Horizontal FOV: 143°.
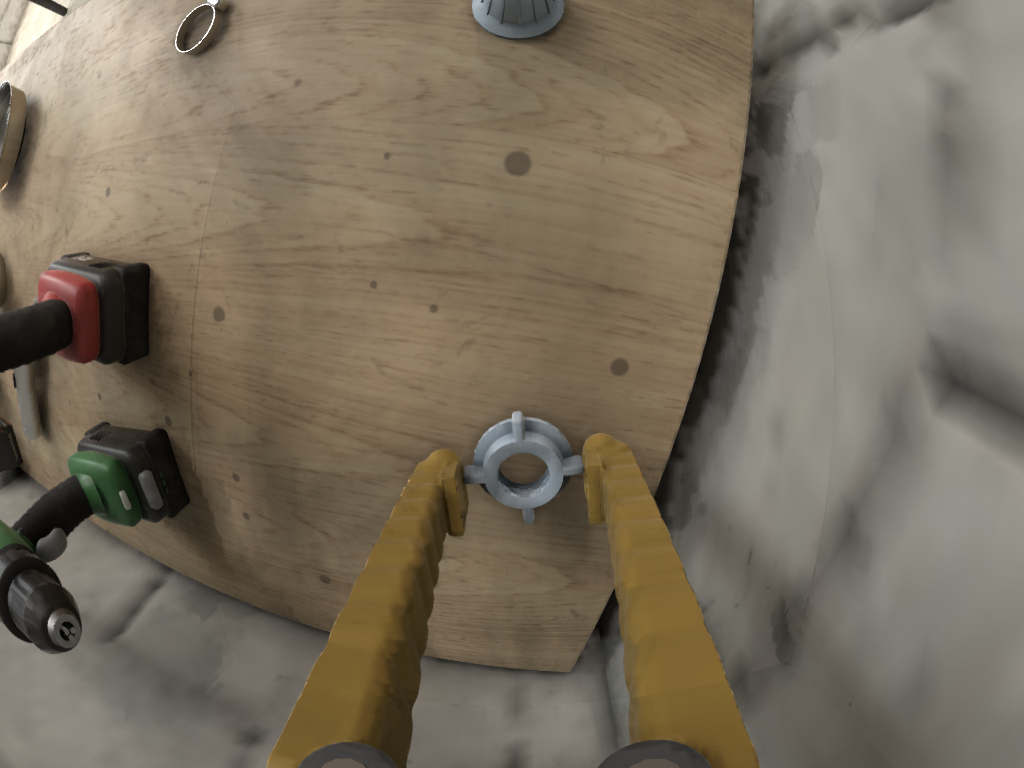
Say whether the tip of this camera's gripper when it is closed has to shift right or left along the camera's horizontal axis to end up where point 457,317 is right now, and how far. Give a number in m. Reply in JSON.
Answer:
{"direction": "left", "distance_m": 0.038}

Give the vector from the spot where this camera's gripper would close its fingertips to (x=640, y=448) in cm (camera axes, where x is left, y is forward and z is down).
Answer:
(-7.7, 3.0, -1.1)

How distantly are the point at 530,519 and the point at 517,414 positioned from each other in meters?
0.07

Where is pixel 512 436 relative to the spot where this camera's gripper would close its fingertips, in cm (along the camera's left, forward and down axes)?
(0.7, -0.7, -2.5)

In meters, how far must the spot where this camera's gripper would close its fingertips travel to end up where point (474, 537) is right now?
0.09

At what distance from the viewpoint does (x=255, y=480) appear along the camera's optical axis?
0.900 ft

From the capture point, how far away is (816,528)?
0.501 ft

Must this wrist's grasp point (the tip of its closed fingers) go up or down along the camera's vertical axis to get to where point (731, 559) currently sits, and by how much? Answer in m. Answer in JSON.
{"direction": "down", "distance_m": 0.058}

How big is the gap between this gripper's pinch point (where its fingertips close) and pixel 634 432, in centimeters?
7.9

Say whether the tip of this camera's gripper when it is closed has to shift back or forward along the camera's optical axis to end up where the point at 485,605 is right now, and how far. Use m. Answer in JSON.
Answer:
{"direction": "forward", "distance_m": 0.080}

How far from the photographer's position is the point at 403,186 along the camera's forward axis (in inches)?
8.19

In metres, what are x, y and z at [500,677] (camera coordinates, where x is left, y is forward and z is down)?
(0.011, 0.331, 0.289)

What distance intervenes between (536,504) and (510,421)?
5.1 cm

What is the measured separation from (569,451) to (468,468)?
0.06 m

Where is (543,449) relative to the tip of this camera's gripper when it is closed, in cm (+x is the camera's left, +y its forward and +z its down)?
(-1.0, -1.2, -1.9)

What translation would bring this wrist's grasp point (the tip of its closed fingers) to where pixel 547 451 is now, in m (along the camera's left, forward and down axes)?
(-0.012, -0.011, -0.018)

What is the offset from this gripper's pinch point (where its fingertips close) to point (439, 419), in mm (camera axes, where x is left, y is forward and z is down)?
(52, 26, -31)

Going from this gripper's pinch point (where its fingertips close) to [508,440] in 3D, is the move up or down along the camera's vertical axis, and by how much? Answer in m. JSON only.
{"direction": "up", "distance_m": 0.023}

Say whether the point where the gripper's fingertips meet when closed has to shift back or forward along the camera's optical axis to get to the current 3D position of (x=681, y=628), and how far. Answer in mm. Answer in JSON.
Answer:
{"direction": "back", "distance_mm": 154}

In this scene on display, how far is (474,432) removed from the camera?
25.5 centimetres
